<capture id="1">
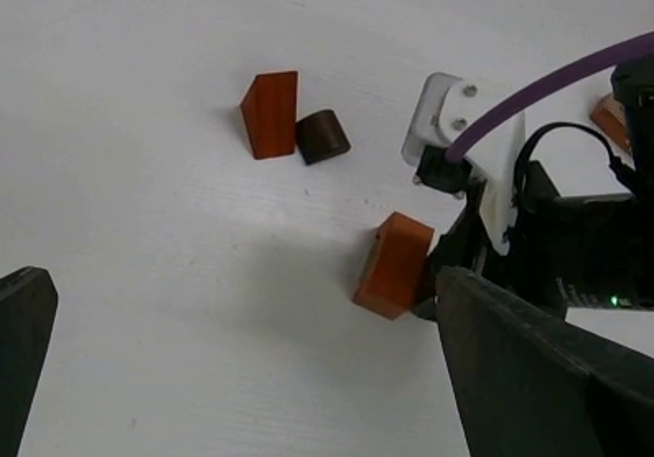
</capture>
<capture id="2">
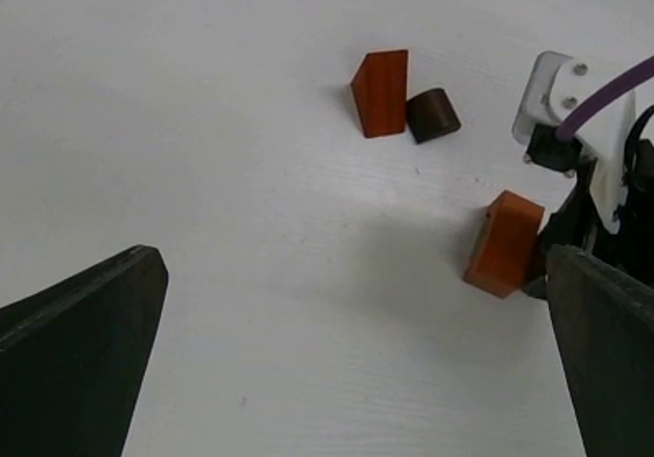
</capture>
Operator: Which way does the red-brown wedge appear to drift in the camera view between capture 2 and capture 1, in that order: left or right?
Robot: left
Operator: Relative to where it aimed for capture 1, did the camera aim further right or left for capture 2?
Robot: left
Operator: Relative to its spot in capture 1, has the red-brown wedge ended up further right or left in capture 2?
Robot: right
